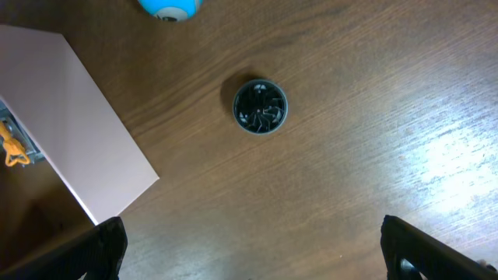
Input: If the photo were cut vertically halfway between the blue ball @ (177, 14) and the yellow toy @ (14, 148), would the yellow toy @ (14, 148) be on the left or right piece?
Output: left
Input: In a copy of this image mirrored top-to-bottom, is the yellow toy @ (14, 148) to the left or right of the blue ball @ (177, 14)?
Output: left
